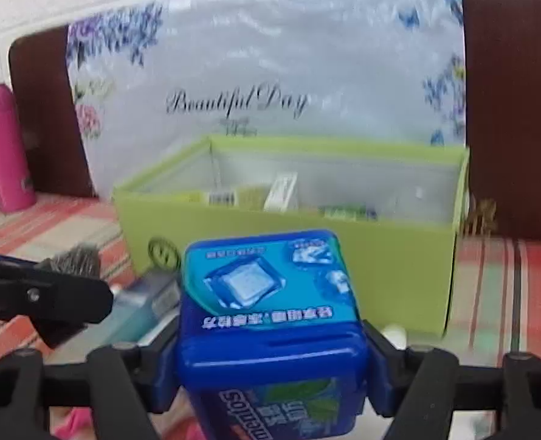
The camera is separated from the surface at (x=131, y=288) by 0.340 meters.
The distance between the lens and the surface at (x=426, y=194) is 0.411 meters.
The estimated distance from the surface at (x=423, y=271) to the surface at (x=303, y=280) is 0.174 meters.
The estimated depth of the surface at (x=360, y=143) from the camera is 0.419 meters.
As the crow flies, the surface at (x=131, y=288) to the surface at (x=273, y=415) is 0.250 meters.
